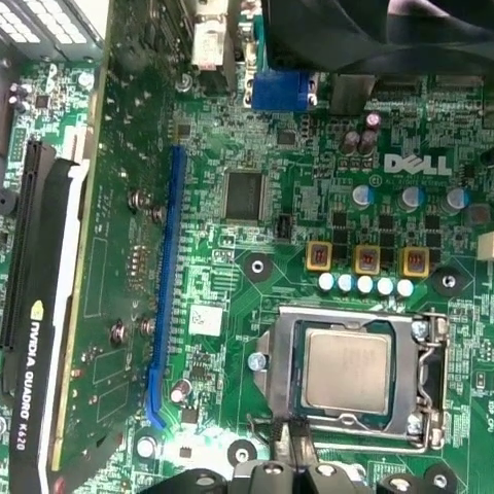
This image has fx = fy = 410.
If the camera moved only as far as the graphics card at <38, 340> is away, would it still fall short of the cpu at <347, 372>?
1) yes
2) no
1
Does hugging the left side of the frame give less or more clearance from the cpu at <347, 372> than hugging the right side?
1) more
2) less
1
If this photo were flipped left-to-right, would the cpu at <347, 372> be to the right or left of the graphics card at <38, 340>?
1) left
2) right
1
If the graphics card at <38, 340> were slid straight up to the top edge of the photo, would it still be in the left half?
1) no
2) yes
2
